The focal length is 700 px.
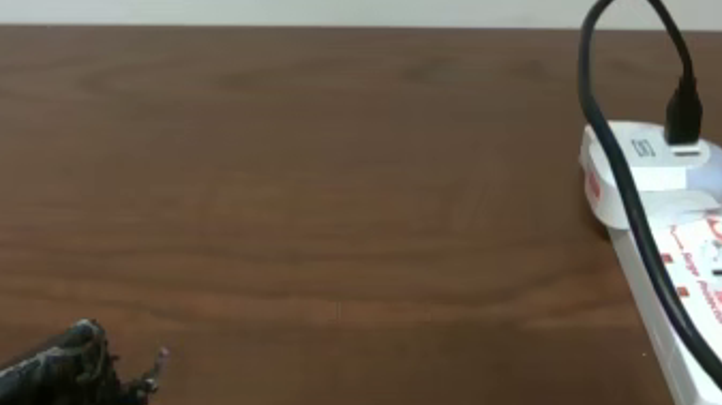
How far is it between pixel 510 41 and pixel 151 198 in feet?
1.030

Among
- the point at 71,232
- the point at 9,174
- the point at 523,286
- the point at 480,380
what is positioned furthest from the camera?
the point at 9,174

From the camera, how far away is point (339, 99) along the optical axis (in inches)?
19.81

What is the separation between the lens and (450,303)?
334 millimetres

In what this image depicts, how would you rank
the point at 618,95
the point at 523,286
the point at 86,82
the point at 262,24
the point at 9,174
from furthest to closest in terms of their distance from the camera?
1. the point at 262,24
2. the point at 86,82
3. the point at 618,95
4. the point at 9,174
5. the point at 523,286

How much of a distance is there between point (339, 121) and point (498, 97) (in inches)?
4.55

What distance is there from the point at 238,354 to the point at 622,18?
0.444 metres

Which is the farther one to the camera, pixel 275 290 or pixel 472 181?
pixel 472 181

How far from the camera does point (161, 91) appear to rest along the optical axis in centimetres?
53.1

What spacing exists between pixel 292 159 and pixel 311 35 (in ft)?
0.635

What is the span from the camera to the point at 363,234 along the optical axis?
381mm

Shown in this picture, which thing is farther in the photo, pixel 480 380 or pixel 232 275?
pixel 232 275

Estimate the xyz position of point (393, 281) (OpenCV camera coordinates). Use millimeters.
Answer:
(17, 39, 350)

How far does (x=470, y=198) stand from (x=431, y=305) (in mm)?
87

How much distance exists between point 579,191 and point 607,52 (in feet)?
0.660

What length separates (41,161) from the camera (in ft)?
1.515

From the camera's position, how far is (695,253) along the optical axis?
30.9 cm

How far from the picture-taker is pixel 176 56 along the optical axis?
0.580 meters

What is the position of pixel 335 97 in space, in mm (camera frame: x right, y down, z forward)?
(-17, -77, 507)

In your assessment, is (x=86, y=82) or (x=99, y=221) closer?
(x=99, y=221)

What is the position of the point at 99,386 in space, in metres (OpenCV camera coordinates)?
(-0.034, 0.024, 0.099)

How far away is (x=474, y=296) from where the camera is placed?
33.7 centimetres

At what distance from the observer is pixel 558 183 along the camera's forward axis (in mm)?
406
